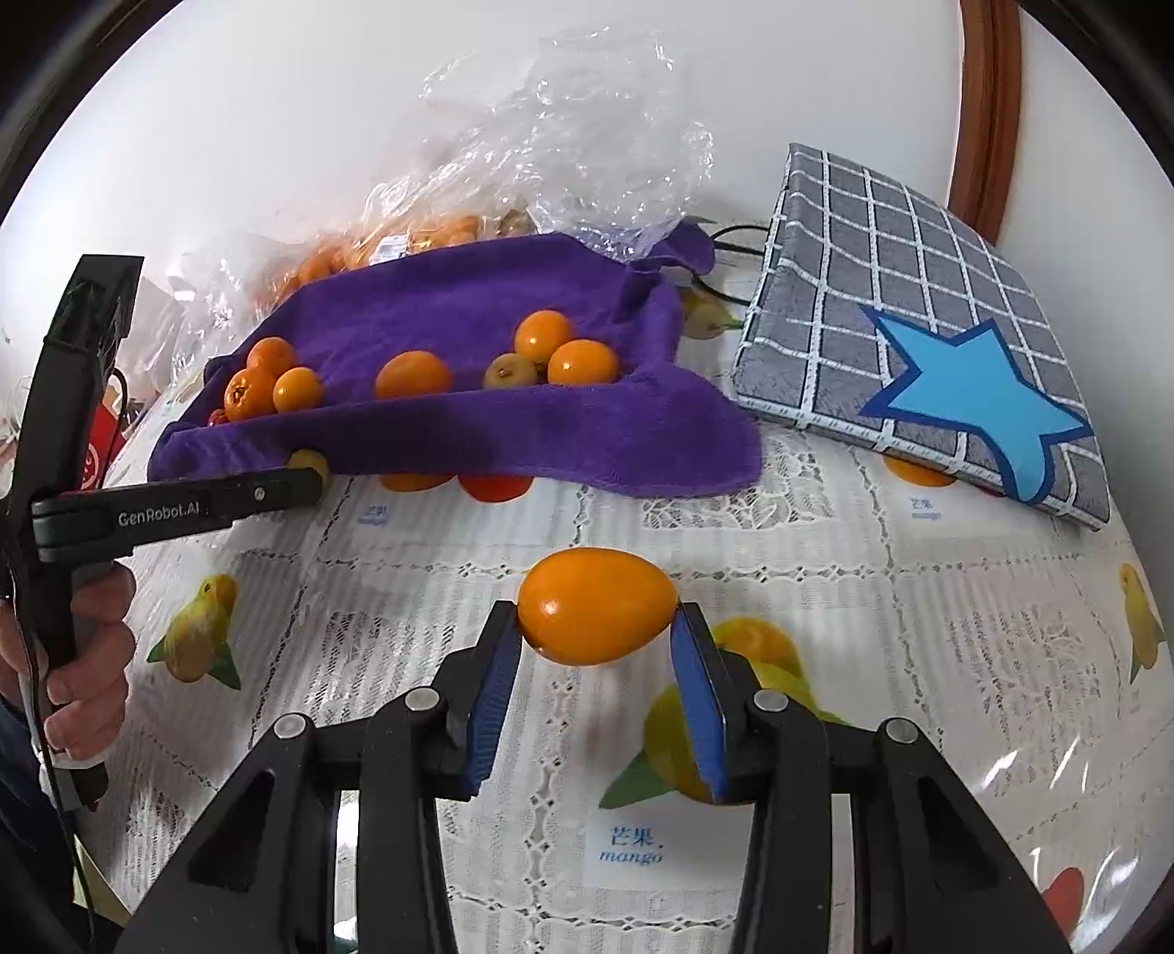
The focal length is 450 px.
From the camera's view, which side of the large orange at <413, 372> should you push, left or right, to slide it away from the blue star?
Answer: right
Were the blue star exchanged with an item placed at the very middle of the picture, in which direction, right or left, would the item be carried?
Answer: right
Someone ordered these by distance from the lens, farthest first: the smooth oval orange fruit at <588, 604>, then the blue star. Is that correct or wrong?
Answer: wrong
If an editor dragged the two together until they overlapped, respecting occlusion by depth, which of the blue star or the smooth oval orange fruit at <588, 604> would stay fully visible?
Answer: the smooth oval orange fruit
